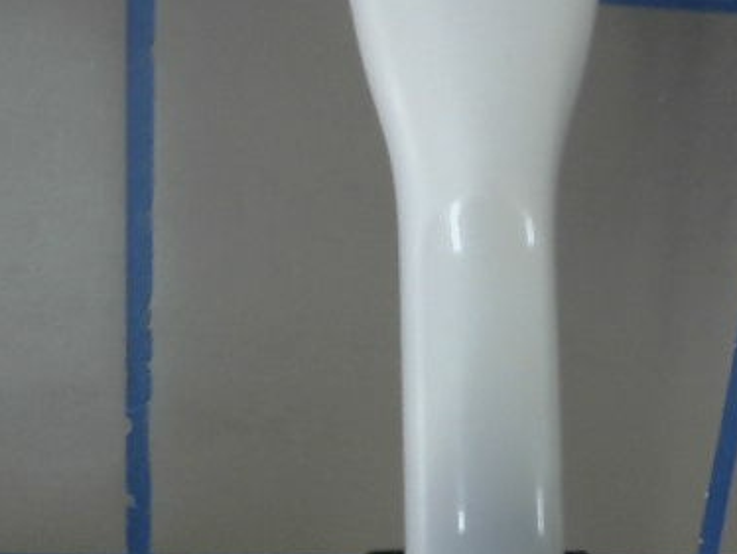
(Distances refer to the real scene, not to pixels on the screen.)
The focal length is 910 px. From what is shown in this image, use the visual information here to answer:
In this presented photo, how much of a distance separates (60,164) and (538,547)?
26.8cm

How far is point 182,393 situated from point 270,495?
0.189 ft

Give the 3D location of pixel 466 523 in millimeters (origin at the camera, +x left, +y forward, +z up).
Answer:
(-13, 123, -33)

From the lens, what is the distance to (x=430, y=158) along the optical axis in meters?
0.122

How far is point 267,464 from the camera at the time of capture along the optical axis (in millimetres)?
378

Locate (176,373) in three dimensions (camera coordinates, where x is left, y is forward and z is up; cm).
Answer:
(7.6, 36.6, -3.8)

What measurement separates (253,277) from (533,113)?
0.246 metres

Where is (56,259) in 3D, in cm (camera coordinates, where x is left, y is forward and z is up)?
(11.8, 35.1, 0.7)

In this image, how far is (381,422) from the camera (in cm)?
37.5

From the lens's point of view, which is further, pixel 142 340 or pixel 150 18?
pixel 142 340

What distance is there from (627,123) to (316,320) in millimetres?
143

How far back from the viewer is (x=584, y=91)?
0.340m

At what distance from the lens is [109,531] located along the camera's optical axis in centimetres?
38.4

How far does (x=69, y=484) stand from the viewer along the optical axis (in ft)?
1.237

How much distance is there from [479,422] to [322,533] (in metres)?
0.282

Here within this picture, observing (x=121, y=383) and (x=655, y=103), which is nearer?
(x=655, y=103)

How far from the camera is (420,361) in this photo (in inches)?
4.95

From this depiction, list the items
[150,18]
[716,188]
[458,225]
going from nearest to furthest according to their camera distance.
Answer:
1. [458,225]
2. [150,18]
3. [716,188]

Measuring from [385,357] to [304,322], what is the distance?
0.117ft

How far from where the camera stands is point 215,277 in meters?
0.355

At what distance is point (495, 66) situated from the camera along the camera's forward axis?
0.388 feet

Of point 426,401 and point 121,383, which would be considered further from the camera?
point 121,383

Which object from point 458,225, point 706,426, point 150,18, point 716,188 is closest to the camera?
point 458,225
